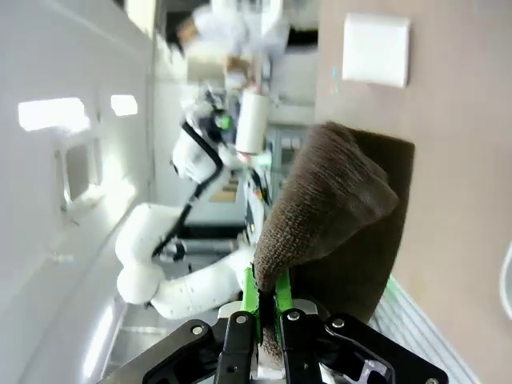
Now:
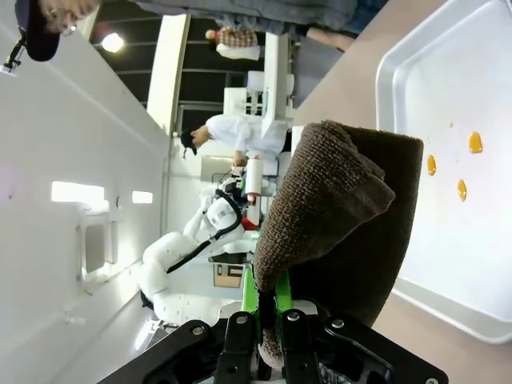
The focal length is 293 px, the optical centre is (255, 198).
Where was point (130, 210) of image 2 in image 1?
[114, 124]
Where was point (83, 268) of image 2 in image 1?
[67, 196]
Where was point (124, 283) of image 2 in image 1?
[112, 203]
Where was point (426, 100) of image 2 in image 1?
out of view
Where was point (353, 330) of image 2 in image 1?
on the gripper
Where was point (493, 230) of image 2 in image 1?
out of view
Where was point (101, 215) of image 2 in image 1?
[82, 135]
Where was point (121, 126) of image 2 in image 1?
[98, 36]
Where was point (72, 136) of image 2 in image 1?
[42, 55]
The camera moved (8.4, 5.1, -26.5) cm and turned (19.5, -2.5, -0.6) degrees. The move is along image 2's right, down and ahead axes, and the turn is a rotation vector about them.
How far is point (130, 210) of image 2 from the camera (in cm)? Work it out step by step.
Same point in image 1: (114, 124)
Lens distortion: too large to triangulate
Depth ≈ 400.5 cm
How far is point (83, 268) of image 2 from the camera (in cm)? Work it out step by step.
Same point in image 1: (67, 196)
Lens distortion: too large to triangulate
Depth ≈ 255.2 cm
